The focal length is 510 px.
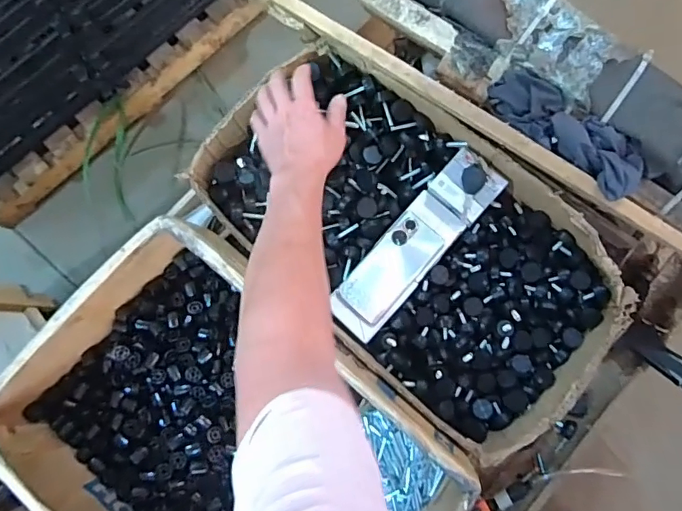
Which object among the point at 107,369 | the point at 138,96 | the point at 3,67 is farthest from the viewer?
the point at 138,96

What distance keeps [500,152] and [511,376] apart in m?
0.310

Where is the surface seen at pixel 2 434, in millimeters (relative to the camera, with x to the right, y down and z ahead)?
(-413, 218, 686)

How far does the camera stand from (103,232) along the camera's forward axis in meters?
1.623

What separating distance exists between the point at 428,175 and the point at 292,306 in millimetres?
357

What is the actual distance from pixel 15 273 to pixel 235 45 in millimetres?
942

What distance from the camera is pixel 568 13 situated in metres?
0.640

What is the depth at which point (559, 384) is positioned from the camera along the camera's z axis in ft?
2.225

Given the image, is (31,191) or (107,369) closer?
(107,369)

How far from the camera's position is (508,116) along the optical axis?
2.162 ft

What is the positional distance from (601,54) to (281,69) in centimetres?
42.7

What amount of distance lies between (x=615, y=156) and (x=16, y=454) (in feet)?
2.734

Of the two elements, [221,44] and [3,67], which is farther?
[221,44]

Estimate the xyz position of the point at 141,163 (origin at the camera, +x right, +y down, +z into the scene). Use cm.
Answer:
(-61.0, -29.1, 163.4)

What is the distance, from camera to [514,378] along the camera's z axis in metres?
0.696

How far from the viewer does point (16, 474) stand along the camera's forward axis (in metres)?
0.652

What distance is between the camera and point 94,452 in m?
0.743

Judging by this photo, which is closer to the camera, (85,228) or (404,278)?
(404,278)

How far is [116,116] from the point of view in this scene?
1559mm

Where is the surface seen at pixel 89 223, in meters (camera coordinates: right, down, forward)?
(-0.753, -0.101, 1.619)

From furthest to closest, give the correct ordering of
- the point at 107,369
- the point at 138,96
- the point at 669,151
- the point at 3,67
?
the point at 138,96
the point at 3,67
the point at 107,369
the point at 669,151

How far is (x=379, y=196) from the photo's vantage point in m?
0.767

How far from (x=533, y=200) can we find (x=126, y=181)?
1.317 meters
